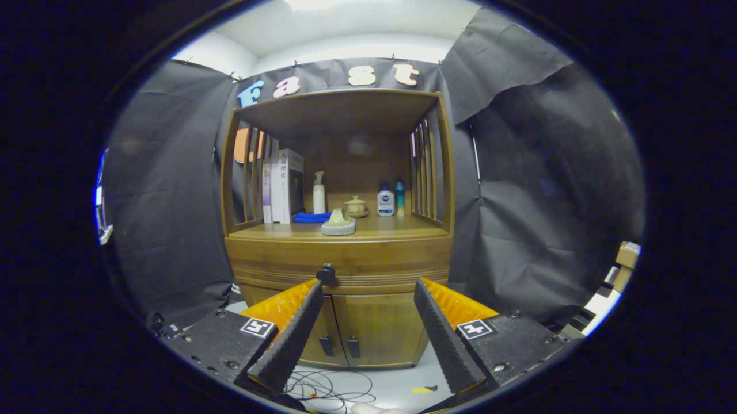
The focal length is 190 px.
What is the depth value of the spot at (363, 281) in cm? 28.7 centimeters
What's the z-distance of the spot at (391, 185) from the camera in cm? 58.1 centimeters
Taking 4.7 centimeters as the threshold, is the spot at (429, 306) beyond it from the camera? yep
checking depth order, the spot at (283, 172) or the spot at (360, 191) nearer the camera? the spot at (283, 172)
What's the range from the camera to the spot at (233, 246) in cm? 26.6 centimeters
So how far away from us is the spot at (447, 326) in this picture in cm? 7.1 centimeters
